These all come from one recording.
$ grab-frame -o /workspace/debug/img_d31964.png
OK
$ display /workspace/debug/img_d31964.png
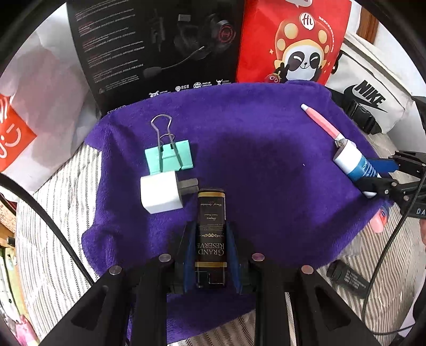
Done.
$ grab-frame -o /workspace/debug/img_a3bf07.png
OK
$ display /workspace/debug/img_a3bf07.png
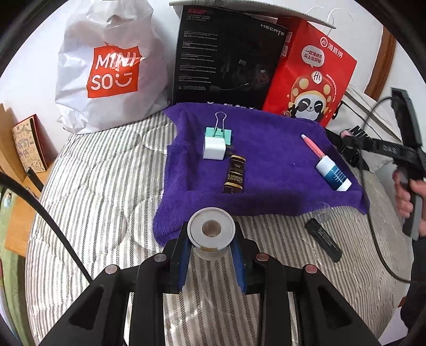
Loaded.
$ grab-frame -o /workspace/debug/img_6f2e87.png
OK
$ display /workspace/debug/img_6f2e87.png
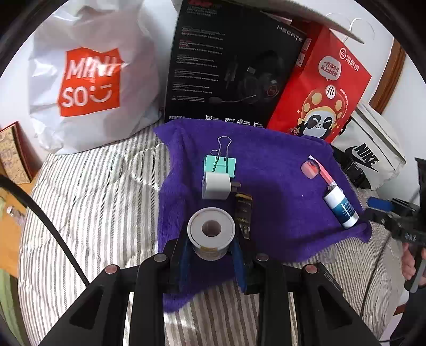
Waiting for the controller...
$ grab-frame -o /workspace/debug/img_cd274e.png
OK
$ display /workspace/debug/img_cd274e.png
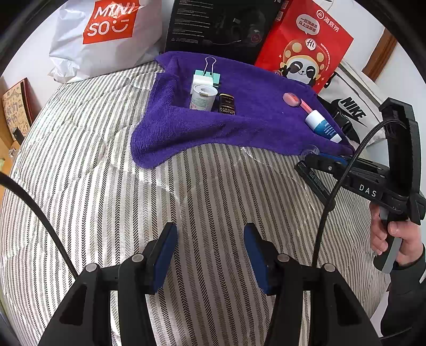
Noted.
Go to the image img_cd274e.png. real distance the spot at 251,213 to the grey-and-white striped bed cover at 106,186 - 5 inches
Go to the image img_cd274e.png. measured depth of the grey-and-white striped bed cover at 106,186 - 5 inches
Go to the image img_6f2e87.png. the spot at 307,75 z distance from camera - 8 inches
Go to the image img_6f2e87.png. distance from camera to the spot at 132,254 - 6 inches
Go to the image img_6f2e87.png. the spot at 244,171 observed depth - 9 inches
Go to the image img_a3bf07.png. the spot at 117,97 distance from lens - 8 inches
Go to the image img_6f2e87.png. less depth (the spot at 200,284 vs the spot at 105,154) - the spot at 200,284
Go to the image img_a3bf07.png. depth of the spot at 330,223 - 8 inches
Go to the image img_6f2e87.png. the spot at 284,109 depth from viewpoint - 11 inches
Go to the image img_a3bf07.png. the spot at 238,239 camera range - 4 inches
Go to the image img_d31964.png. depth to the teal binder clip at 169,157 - 6 inches
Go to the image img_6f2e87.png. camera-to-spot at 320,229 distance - 8 inches
